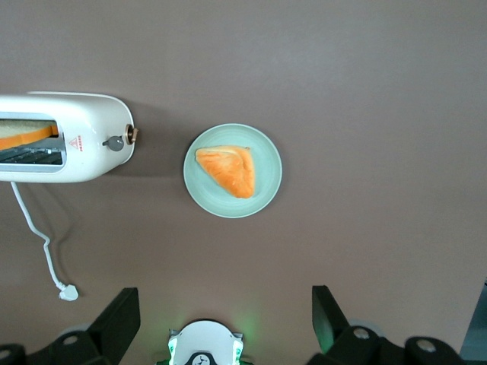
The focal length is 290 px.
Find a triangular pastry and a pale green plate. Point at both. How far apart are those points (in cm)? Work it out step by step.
Triangular pastry: at (229, 169), depth ≈ 56.5 cm
Pale green plate: at (268, 191), depth ≈ 61.3 cm
Gap across the image ≈ 8.9 cm
Depth gap = 61.3 - 56.5 = 4.8 cm
Straight-line distance = √(gap across the image² + depth gap²) = √(8.9² + 4.8²) = 10.1 cm
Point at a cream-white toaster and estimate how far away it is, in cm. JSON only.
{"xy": [84, 156], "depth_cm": 43.7}
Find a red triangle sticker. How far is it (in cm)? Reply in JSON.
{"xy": [74, 141], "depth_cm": 43.0}
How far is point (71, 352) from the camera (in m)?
0.087
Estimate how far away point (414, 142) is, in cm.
60.4
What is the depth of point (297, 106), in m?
0.577
